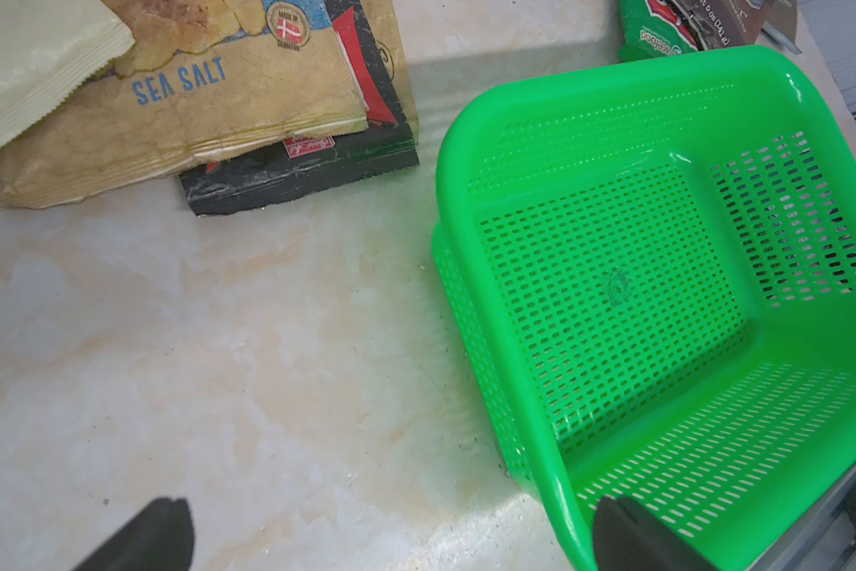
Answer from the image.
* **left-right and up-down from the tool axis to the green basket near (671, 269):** 25 cm right, then 9 cm down
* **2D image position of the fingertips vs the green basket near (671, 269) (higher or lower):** lower
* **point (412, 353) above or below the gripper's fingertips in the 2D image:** above
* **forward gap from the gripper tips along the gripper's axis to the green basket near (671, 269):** 27 cm
